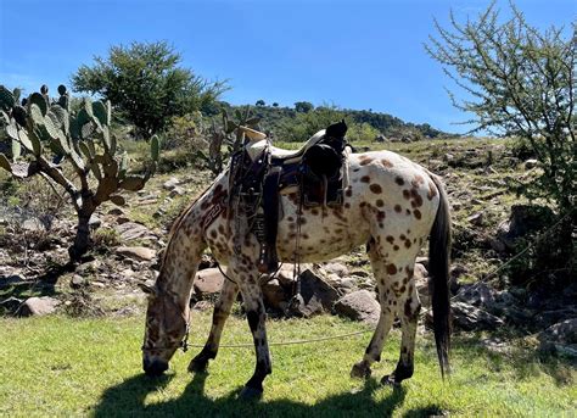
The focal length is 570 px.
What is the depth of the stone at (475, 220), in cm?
1007.0
